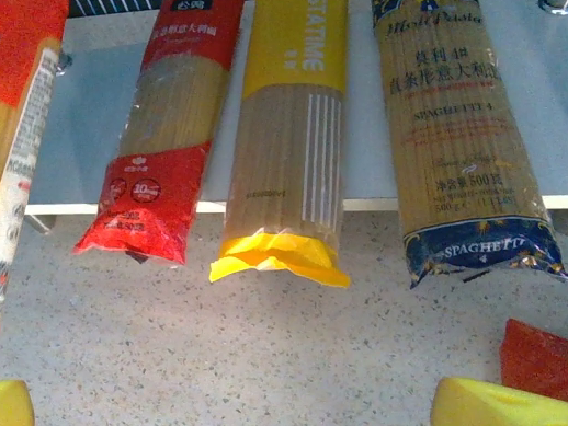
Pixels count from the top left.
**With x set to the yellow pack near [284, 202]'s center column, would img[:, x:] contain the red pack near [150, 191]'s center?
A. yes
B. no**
B.

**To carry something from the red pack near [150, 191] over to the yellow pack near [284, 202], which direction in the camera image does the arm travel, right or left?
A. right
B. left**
A.

